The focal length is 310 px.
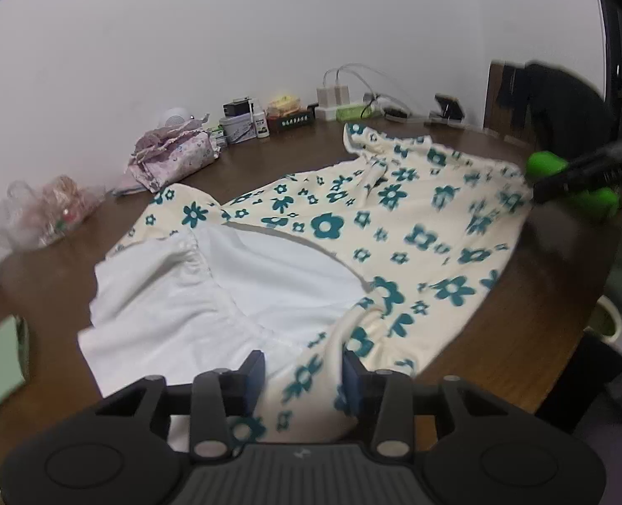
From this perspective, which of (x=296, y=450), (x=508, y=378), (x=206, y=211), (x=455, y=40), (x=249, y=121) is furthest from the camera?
(x=455, y=40)

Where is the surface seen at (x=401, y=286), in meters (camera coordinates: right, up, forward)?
(0.068, -0.025, 0.227)

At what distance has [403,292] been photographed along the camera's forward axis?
221mm

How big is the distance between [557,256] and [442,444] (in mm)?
284

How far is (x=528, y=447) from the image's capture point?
47 mm

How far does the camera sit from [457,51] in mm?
954

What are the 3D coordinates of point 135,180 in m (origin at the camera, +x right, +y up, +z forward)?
(-0.345, 0.151, 0.538)

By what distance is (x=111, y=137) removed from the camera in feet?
1.918

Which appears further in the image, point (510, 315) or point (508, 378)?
point (510, 315)

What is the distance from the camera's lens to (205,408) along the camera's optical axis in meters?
0.073

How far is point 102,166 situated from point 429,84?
108.0 cm

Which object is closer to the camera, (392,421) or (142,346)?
(392,421)

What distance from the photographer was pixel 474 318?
0.197m

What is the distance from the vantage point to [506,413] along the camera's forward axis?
66mm

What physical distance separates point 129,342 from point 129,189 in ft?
1.466

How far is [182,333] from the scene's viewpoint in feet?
0.693

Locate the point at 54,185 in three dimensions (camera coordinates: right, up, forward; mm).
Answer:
(-501, 151, 447)

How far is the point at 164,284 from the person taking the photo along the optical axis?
248 mm

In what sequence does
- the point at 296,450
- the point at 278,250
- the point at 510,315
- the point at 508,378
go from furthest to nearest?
the point at 278,250 > the point at 510,315 > the point at 508,378 > the point at 296,450

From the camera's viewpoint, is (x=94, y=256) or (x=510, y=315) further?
(x=94, y=256)

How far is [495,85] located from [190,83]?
3.145 ft

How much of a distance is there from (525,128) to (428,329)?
97.3cm

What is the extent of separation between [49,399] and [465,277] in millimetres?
368
